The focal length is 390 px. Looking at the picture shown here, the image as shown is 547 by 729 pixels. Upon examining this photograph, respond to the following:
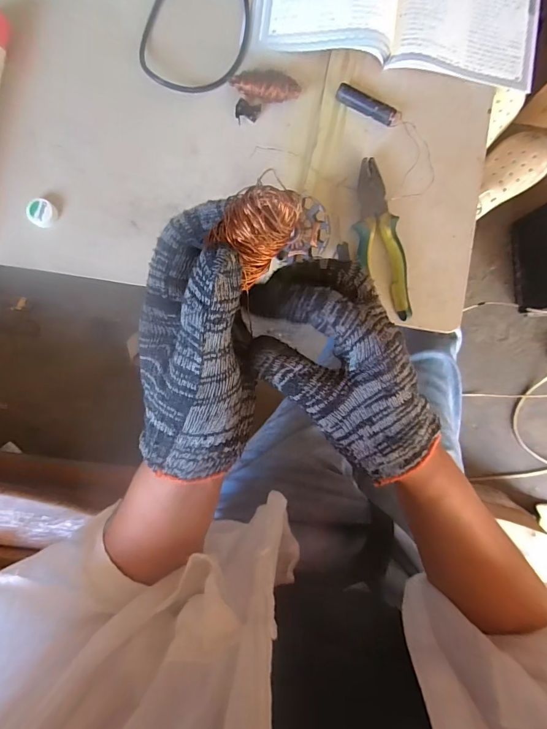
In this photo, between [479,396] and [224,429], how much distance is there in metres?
0.858

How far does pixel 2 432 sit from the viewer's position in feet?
3.091

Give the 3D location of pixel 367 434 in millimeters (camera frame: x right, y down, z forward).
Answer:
(54, 41, 225)

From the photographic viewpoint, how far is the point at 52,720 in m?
0.183

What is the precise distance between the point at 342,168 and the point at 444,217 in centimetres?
13.8

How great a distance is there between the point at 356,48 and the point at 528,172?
0.477m

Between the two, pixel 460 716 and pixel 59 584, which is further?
pixel 59 584

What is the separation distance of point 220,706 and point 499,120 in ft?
3.112

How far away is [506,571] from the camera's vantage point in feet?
0.929

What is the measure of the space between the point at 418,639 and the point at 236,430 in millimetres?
202

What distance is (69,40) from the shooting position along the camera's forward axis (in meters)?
0.464

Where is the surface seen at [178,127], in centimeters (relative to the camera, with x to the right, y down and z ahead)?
(-11.8, -29.5, 48.3)

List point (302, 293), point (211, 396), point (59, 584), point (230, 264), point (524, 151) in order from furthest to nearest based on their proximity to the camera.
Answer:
point (524, 151) → point (59, 584) → point (302, 293) → point (211, 396) → point (230, 264)

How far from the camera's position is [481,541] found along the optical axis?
27.2cm

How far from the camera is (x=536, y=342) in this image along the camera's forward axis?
3.007 feet

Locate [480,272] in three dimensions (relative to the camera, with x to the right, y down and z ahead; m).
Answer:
(0.487, -0.216, 0.915)

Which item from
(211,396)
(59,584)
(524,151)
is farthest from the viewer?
(524,151)

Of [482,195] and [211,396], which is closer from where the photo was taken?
[211,396]

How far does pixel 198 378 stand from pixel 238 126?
411mm

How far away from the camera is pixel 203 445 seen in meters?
0.206

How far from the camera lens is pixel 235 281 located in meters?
0.175

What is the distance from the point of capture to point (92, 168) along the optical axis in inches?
18.87

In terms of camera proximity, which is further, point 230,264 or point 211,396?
point 211,396
